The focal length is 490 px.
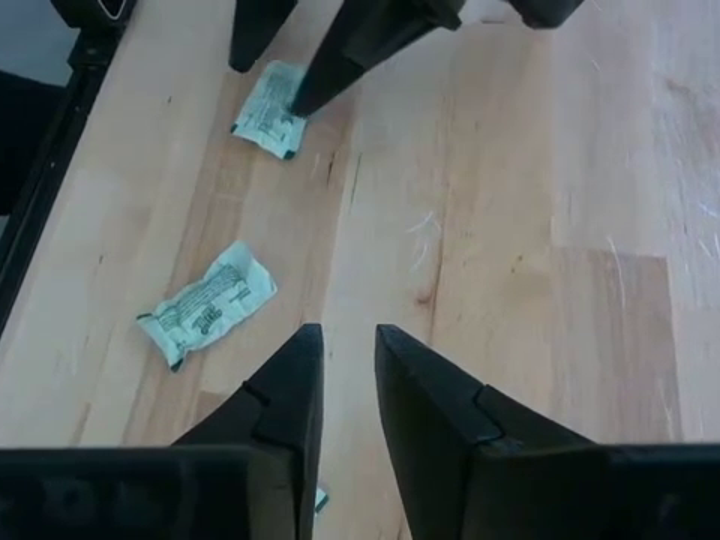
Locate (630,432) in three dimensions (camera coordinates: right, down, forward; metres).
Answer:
(0.095, 0.057, 0.181)

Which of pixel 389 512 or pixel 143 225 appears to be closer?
pixel 389 512

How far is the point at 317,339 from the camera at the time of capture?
0.097 m

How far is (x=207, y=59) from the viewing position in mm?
253

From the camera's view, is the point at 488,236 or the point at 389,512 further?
the point at 488,236

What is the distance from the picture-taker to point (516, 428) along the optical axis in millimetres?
65

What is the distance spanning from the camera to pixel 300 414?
0.066m

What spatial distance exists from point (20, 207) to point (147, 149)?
6.8 centimetres

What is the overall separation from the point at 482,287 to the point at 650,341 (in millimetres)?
63

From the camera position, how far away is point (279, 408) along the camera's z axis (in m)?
0.067

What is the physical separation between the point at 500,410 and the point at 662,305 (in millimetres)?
160

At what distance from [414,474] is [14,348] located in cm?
19.5

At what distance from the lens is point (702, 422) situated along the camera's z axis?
18.2 cm

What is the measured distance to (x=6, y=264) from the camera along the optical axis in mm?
212

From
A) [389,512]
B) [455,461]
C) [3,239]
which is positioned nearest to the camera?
[455,461]

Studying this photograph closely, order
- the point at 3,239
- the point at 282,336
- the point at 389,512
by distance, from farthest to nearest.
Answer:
the point at 3,239
the point at 282,336
the point at 389,512

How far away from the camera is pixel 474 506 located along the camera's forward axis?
63mm

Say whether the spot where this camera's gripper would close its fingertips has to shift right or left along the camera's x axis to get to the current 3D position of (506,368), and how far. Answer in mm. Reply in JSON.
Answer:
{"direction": "right", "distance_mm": 55}

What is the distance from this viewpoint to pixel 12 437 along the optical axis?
0.184 meters

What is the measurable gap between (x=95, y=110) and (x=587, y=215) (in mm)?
243

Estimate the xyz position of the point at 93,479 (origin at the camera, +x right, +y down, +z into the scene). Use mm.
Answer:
(-18, 14, 32)

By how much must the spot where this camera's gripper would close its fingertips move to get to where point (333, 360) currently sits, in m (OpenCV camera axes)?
(-0.010, 0.018, 0.083)

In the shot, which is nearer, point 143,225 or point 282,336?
point 282,336

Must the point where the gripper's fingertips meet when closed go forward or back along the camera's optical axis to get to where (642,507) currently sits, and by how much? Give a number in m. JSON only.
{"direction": "back", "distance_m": 0.071}

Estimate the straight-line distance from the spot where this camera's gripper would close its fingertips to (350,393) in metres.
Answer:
0.084

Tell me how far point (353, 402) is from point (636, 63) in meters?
0.206

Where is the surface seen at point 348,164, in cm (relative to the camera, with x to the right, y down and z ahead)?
(-0.6, -4.9, 22.6)
